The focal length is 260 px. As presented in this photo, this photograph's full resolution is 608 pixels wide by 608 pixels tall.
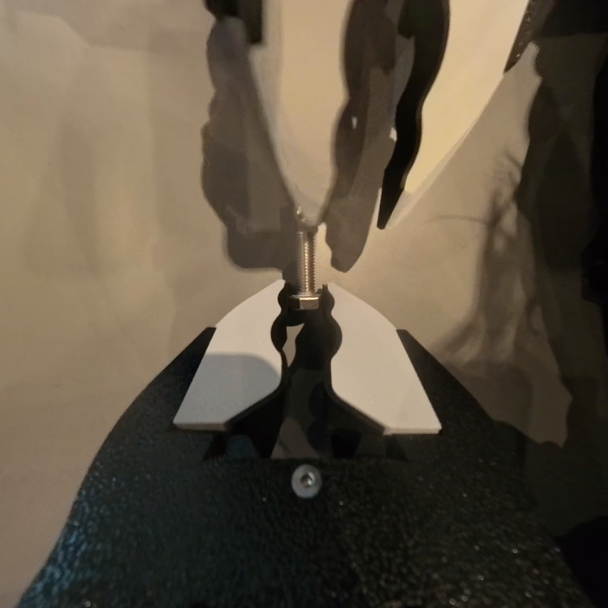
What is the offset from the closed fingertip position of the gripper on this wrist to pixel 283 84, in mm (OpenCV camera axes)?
(-6, -51, -74)

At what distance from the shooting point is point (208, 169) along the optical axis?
143 millimetres

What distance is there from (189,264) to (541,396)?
23.4 centimetres

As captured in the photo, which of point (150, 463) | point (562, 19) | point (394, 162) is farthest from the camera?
point (562, 19)

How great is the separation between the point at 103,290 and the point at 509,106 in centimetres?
26.7

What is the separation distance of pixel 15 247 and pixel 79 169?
0.05m

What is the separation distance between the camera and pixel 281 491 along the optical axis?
4.8 centimetres

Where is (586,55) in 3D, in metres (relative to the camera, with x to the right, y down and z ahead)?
(0.184, -0.161, 0.166)

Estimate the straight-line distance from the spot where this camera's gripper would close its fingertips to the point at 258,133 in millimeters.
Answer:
92

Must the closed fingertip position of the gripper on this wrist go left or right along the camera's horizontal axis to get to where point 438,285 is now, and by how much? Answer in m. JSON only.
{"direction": "right", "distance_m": 0.083}

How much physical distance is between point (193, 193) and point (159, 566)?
15.0 cm

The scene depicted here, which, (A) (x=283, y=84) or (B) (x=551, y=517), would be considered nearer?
(A) (x=283, y=84)

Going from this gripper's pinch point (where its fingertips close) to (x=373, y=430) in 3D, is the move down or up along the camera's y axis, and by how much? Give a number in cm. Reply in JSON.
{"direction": "down", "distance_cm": 4.1}

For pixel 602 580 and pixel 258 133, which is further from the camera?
pixel 602 580

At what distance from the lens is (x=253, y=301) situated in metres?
0.11

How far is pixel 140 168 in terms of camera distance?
0.14 meters

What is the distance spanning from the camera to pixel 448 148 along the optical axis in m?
0.09

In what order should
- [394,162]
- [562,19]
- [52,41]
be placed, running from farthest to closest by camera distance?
[562,19], [52,41], [394,162]

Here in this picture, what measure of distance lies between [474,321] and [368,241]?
0.278 ft

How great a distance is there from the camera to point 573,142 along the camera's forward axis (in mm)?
166

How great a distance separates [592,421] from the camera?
0.17 m

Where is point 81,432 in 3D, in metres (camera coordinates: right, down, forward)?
(-0.120, 0.069, 0.137)

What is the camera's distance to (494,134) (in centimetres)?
16.0

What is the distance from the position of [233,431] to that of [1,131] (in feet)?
0.64

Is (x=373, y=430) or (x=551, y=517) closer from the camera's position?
(x=373, y=430)

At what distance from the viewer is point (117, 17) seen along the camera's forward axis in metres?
0.14

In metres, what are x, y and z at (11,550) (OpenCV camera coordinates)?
(-0.153, 0.129, 0.133)
